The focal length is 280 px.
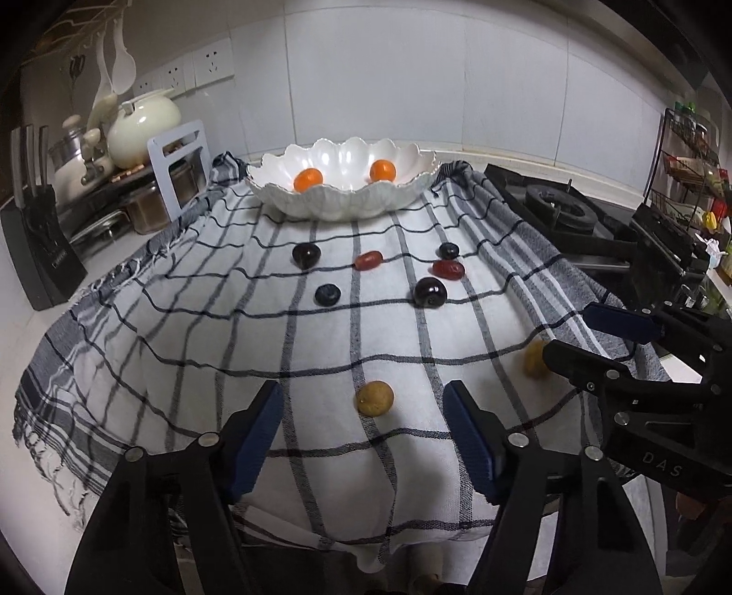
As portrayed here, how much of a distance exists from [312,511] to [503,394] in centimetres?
14.8

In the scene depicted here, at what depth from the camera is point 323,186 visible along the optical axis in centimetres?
26.8

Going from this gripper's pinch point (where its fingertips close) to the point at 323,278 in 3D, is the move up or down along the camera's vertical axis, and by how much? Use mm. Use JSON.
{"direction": "up", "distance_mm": 67}

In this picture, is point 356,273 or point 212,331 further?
point 356,273

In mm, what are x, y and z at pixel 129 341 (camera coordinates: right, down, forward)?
(-245, 31, 219)

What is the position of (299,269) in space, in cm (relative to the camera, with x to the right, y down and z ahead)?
(-6.5, -4.3, 28.6)

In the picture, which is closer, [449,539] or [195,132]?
[449,539]

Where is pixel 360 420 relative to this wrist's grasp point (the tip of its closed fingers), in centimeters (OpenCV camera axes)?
(-0.1, 3.5, 4.0)

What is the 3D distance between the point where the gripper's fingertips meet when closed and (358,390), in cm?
5.8

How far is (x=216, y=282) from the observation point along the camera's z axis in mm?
277

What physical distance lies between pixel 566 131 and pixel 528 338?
59.9 cm

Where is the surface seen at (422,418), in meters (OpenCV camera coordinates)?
(0.039, 0.069, 0.170)

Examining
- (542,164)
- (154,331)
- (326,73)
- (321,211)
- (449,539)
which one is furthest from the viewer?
(542,164)

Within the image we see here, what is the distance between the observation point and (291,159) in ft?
1.42

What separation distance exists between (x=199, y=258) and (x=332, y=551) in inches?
13.58

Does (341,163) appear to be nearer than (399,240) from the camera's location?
No

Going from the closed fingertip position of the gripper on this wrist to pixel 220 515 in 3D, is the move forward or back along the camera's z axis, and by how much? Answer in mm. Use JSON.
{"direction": "back", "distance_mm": 86}

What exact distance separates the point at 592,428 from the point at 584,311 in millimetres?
89

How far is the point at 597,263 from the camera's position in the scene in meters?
0.27

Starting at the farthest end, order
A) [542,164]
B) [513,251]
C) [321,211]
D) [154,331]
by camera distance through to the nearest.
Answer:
[542,164] > [321,211] > [513,251] > [154,331]

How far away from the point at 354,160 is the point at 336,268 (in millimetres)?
299

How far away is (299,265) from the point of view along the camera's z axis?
0.927ft

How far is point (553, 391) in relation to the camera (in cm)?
16.8

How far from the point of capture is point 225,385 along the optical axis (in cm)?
18.7

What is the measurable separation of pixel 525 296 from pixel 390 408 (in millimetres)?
158

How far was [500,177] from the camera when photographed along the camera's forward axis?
14.20 inches

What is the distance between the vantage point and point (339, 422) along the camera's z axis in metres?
0.17
